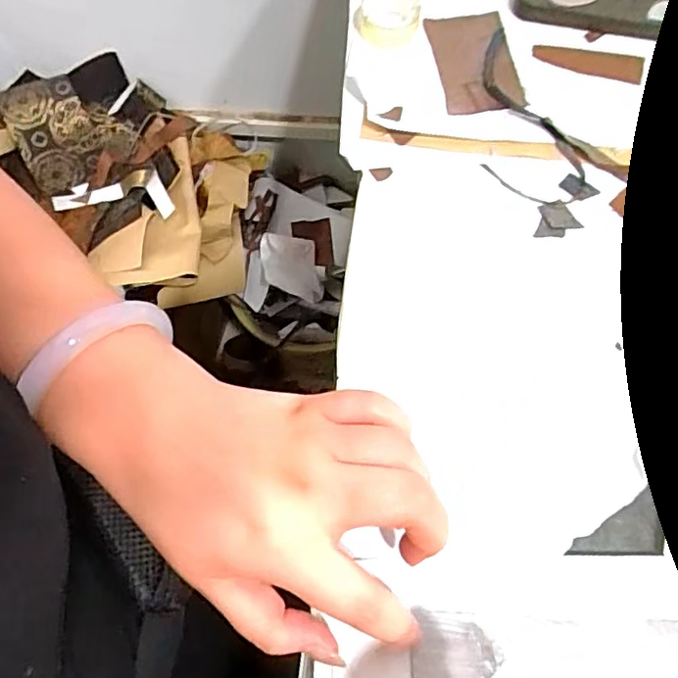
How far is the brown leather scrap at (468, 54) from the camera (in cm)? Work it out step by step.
Edge pixels: (461, 16), (488, 111)
Actual size ~ 6.5 cm
Apparent size = sqrt((488 - 461)**2 + (111 - 16)**2) = 99 px
Focal length ~ 580 px
Distance = focal length * actual size / apparent size = 580 * 6.5 / 99 = 38.1 cm
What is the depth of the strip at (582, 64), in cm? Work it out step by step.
Edge pixels: (532, 55), (643, 69)
Actual size ~ 7.4 cm
Apparent size = sqrt((643 - 532)**2 + (69 - 55)**2) = 112 px
Distance = focal length * actual size / apparent size = 580 * 7.4 / 112 = 38.3 cm
